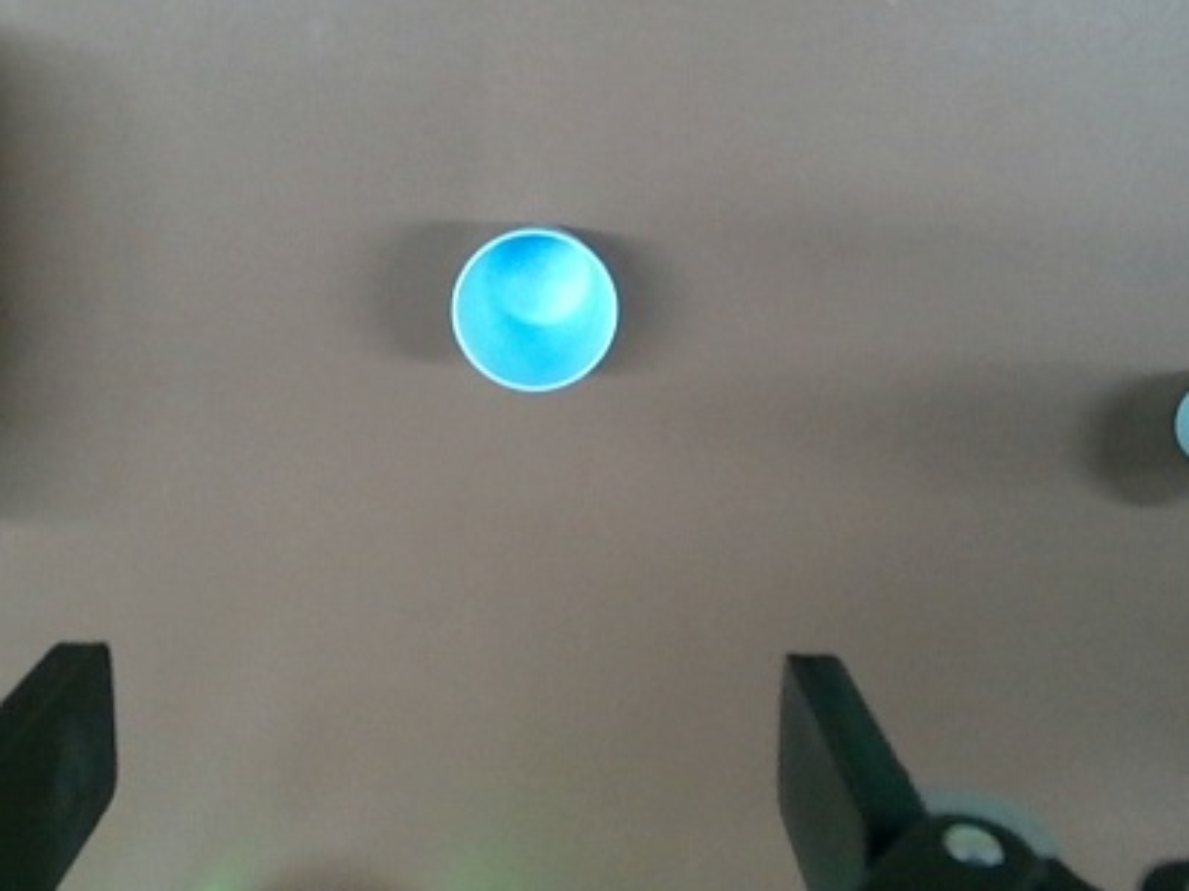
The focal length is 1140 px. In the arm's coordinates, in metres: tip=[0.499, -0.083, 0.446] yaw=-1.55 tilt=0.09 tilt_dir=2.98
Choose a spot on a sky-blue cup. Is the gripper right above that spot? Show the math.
Sky-blue cup: pixel (533, 296)
Going straight down, the gripper lands at: (514, 256)
Offset right in the picture ≈ 0.010 m
Offset up in the picture ≈ -0.022 m
Picture right, in the arm's axes = (cos(yaw), sin(yaw)) = (cos(-1.55), sin(-1.55)) = (0.021, -1.000)
Picture up, in the arm's axes = (-sin(yaw), cos(yaw)) = (1.000, 0.021)
Move = offset right × picture right + offset up × picture up = 0.010 × (0.021, -1.000) + (-0.022) × (1.000, 0.021) = (-0.022, -0.010) m
Target = tip + move = (0.499, -0.083) + (-0.022, -0.010) = (0.477, -0.093) m
Distance to move = √((-0.022)² + (-0.010)²) = 0.024 m
Lined up (within 0.02 m)? 0.024 ≥ 0.02, so no
